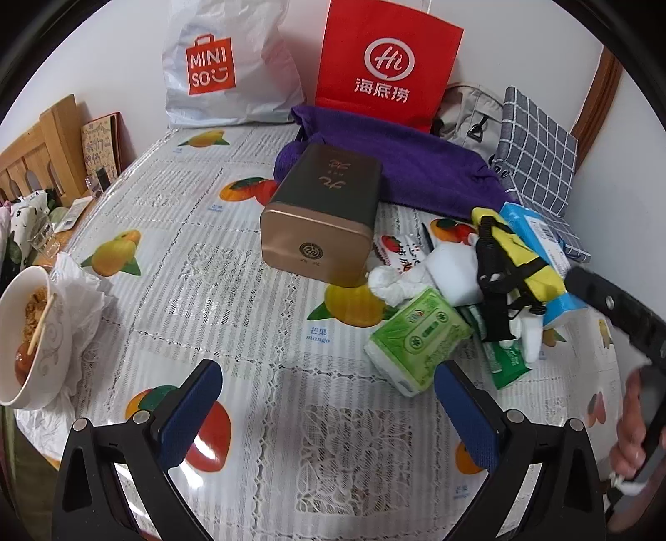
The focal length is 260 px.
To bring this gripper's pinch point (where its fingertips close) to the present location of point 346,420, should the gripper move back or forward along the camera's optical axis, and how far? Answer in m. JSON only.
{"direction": "forward", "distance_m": 0.025}

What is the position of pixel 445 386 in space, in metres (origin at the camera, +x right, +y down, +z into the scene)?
(0.050, 0.042, 0.096)

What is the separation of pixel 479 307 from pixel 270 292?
0.606 feet

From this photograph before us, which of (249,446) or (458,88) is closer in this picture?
(249,446)

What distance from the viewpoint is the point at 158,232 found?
214 millimetres

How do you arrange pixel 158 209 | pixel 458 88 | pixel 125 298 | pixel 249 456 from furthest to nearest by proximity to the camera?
pixel 458 88, pixel 158 209, pixel 125 298, pixel 249 456

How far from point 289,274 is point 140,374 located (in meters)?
0.147

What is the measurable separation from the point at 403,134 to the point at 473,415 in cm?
45.6

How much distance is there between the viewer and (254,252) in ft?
0.719

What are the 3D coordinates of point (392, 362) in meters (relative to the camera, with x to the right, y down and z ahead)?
(0.041, 0.047, 0.157)

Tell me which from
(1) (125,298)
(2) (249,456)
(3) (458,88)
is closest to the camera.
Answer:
(2) (249,456)

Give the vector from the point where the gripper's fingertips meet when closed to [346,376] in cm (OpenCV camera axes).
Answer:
(1.2, 2.7, 4.2)

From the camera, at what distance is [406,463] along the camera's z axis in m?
0.142

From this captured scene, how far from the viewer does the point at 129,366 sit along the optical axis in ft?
0.468

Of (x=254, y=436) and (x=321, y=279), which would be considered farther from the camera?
(x=321, y=279)

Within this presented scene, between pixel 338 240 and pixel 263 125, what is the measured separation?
0.337 meters

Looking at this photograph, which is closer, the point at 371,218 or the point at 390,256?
the point at 371,218

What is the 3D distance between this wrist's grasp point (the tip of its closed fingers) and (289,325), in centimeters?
6.4

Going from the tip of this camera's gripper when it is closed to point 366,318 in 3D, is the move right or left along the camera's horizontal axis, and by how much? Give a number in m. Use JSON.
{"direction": "right", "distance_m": 0.030}

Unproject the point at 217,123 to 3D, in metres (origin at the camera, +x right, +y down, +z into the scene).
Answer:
(-0.191, -0.284, 0.341)

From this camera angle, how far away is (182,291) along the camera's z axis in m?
0.186

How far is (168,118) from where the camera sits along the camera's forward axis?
1.095 ft

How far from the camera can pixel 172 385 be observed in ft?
0.474

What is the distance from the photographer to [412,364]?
0.507ft

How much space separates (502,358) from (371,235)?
6.38 inches

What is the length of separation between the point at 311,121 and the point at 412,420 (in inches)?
16.25

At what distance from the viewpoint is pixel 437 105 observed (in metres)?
0.352
